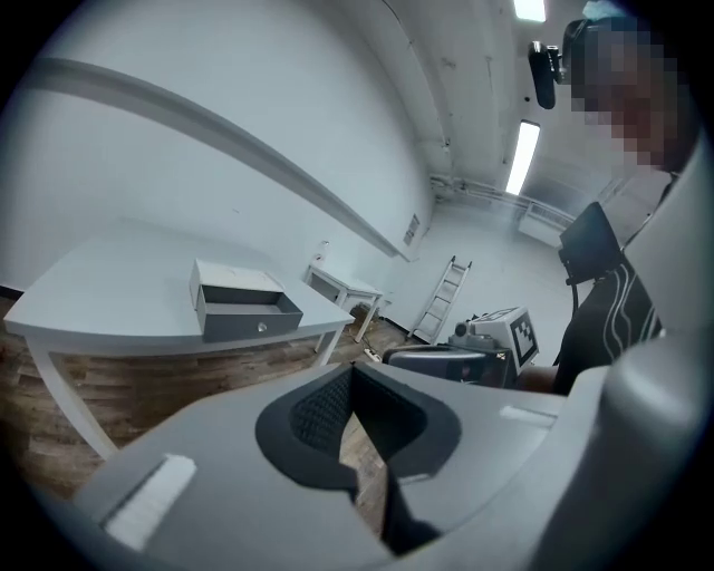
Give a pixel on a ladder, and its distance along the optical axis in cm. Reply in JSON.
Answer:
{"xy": [442, 297], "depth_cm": 308.1}

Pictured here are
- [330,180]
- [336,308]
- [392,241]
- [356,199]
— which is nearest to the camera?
[336,308]

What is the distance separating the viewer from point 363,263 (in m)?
2.461

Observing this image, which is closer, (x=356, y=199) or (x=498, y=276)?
(x=356, y=199)

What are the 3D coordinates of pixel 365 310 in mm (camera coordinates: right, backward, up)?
(144, -2720, -428)

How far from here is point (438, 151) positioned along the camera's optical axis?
1991 millimetres

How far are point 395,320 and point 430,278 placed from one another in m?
1.151

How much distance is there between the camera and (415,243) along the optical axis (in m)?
3.291

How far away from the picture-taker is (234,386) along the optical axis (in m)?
0.831

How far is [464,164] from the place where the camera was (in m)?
2.145

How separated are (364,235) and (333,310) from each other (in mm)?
1689

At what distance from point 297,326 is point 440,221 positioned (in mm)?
3773

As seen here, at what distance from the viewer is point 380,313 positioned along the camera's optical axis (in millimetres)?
3587

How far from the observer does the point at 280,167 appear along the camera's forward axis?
1093 millimetres

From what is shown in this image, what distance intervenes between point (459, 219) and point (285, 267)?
3.450m

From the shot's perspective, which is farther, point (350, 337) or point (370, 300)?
point (370, 300)

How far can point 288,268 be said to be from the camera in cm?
156.2

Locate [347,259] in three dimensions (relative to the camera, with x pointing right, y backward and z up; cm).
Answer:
(-11.7, -216.5, 32.8)
